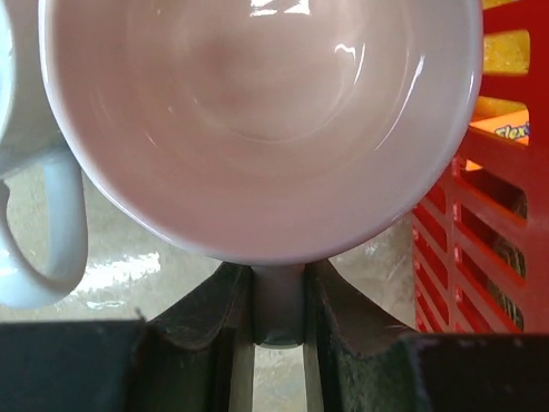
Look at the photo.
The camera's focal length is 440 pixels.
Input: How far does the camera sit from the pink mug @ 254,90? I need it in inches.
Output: 5 inches
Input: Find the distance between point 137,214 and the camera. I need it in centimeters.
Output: 9 centimeters
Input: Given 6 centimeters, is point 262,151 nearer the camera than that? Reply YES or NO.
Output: NO
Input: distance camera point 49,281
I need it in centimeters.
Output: 13 centimeters
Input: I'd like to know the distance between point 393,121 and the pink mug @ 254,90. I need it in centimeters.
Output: 4 centimeters
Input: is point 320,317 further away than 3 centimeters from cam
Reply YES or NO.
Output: YES
